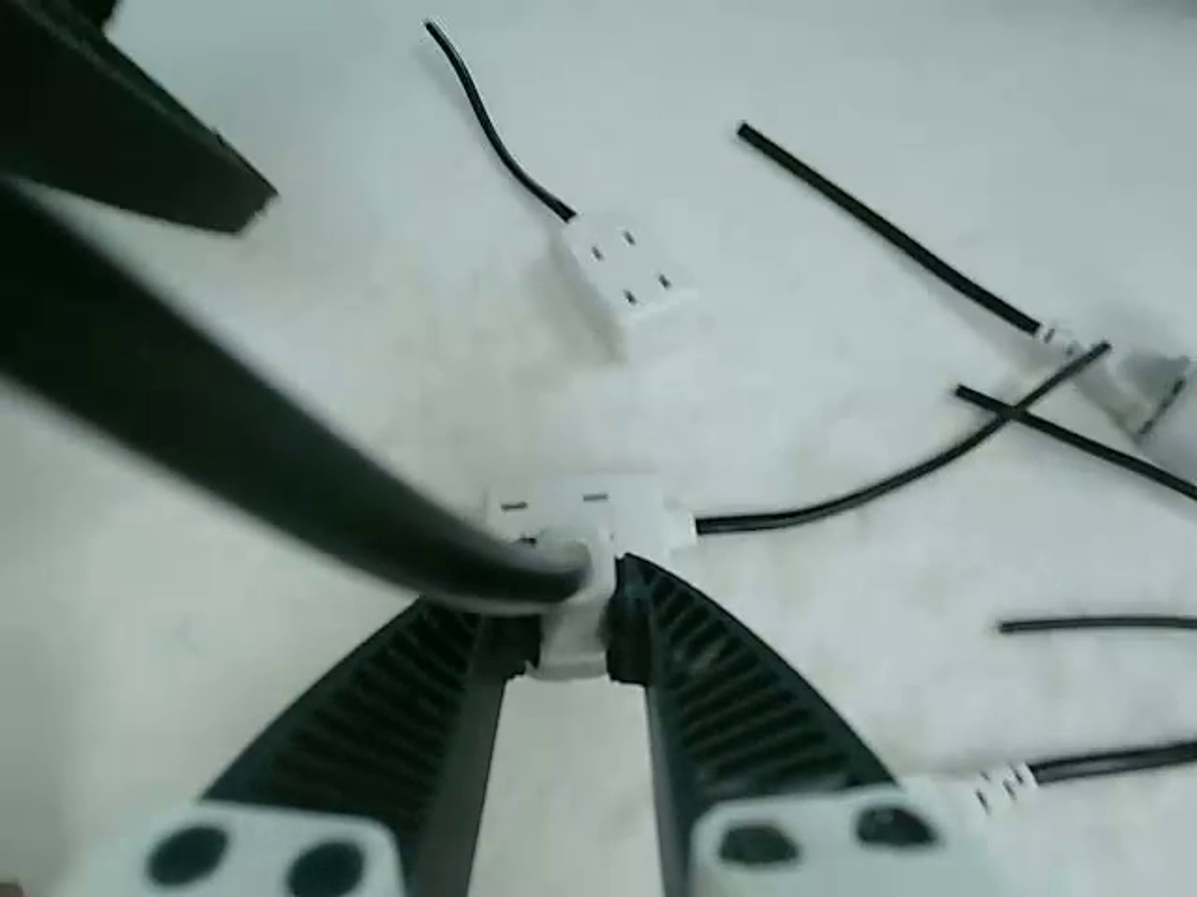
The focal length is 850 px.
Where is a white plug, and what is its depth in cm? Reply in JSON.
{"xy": [638, 290], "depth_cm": 26.4}
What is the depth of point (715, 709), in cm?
9.4
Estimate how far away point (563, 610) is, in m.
0.12
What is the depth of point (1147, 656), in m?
0.21
